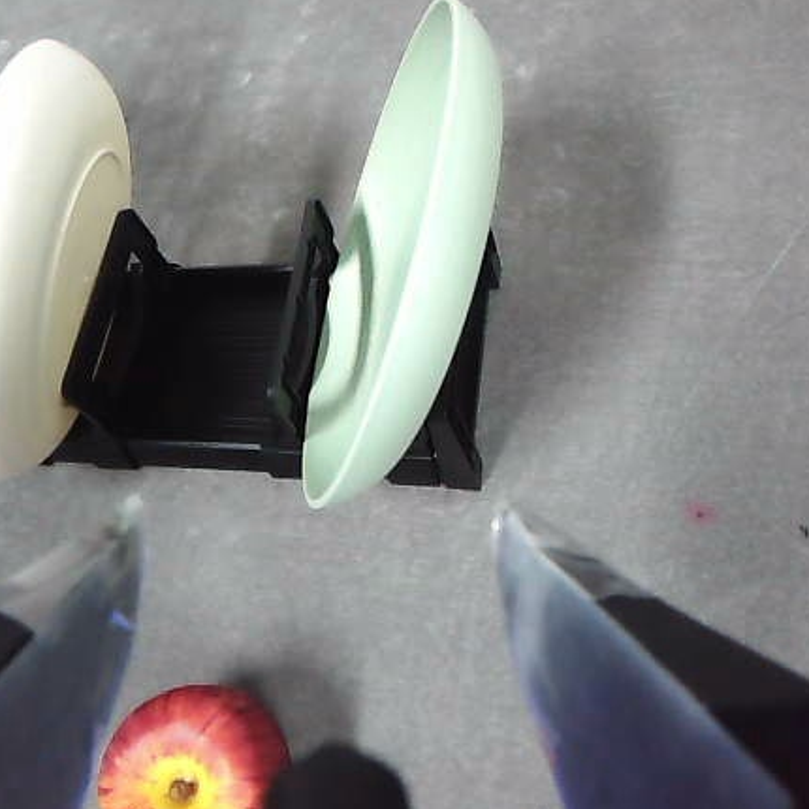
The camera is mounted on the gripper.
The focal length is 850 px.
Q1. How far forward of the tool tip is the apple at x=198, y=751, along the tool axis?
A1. 0.124 m

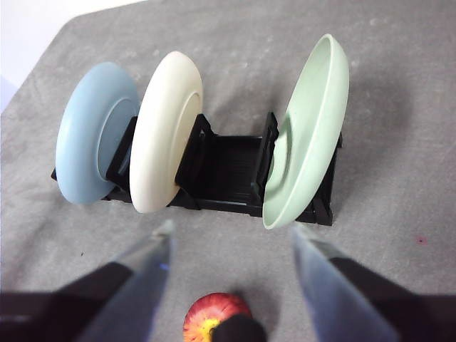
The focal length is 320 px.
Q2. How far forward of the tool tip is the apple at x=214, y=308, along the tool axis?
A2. 0.133 m

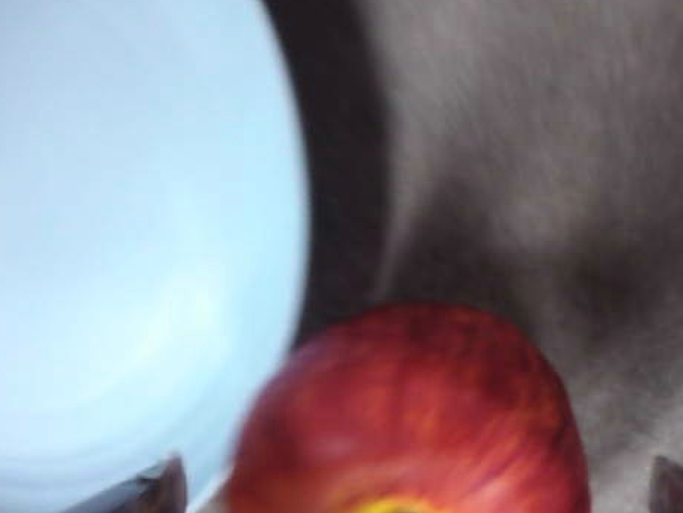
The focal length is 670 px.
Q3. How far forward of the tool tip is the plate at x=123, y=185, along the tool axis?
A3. 0.068 m

